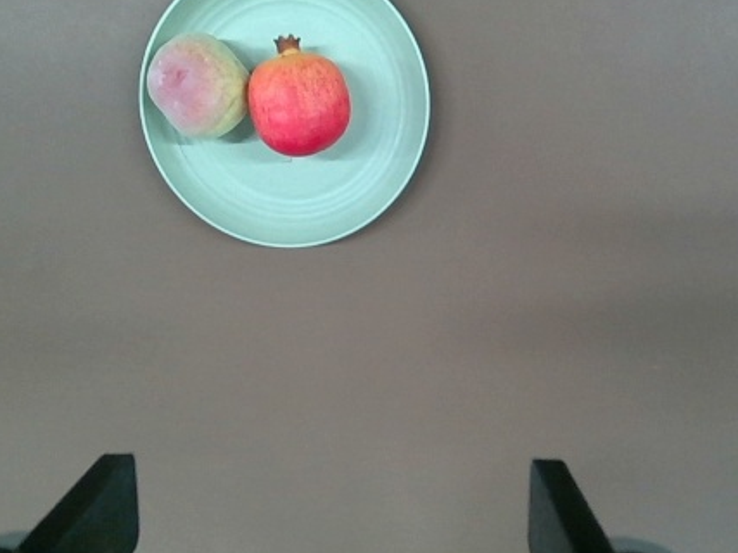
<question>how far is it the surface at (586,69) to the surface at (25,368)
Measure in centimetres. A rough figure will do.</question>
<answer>56 cm</answer>
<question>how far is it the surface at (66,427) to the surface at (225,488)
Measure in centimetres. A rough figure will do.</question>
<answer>16 cm</answer>
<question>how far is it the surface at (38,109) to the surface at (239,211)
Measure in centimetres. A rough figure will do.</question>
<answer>19 cm</answer>
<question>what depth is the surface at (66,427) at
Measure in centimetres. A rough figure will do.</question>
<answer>63 cm</answer>
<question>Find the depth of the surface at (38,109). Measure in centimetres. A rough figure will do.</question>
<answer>55 cm</answer>
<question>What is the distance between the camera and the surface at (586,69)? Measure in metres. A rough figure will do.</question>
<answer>0.52 m</answer>
